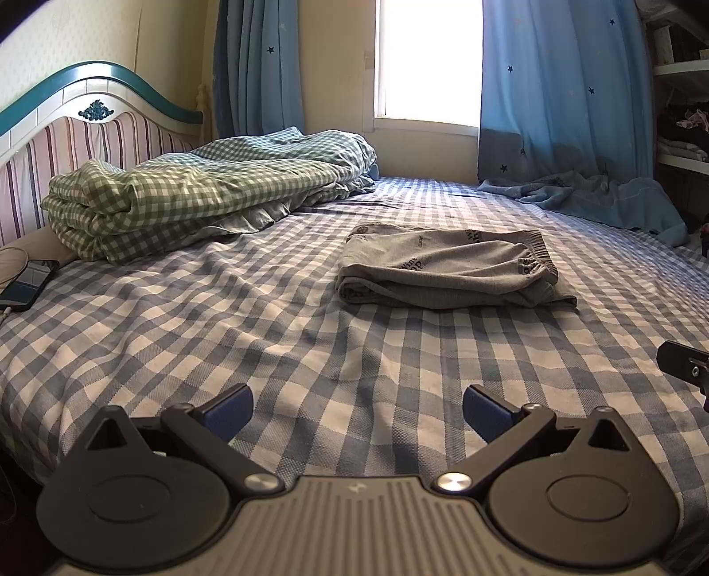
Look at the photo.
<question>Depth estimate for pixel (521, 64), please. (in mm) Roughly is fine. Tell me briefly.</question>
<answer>Around 1049 millimeters.</answer>
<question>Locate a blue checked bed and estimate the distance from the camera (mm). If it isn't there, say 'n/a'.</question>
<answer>(275, 336), 267 millimeters</answer>
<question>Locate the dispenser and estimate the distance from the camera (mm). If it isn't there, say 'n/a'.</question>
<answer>n/a</answer>
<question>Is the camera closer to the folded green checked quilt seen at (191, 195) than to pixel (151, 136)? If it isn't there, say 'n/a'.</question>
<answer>Yes</answer>
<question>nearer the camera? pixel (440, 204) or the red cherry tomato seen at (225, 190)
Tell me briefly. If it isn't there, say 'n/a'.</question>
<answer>n/a</answer>
